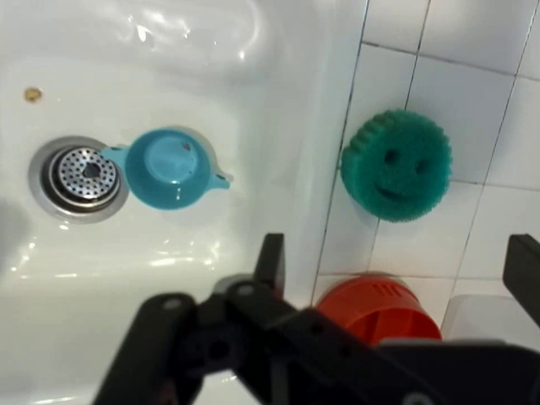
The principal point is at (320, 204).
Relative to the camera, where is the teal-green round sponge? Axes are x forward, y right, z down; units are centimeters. (35.5, 6.8, -3.2)
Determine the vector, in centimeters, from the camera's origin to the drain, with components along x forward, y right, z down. (51.2, -29.1, -3.6)
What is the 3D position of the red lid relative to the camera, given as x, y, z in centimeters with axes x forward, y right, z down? (37.2, 4.4, 9.1)
